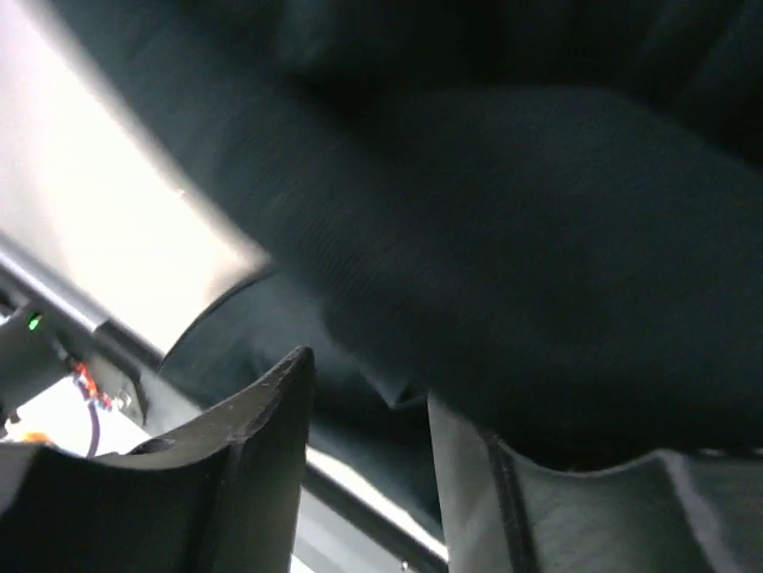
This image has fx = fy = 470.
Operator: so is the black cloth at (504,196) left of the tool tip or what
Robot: no
